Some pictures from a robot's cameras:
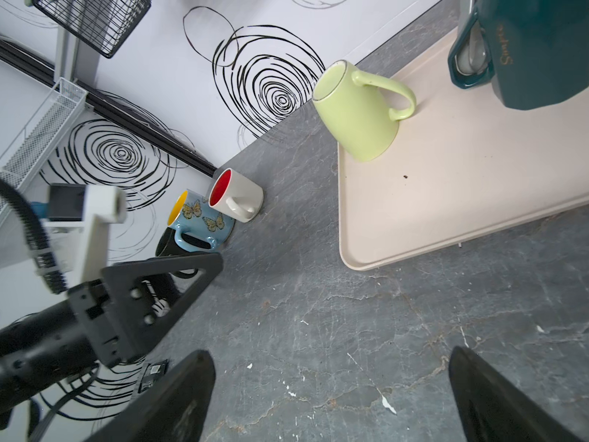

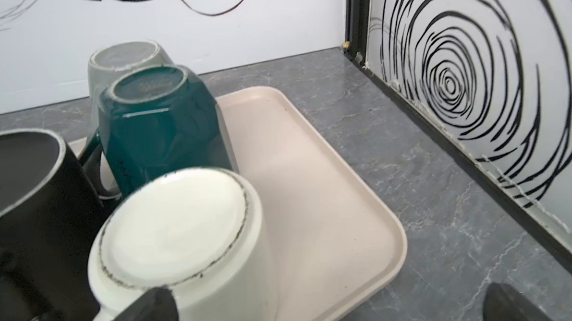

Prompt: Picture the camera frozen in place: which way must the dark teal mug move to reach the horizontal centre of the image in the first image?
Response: left

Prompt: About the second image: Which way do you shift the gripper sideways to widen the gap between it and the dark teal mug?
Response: right

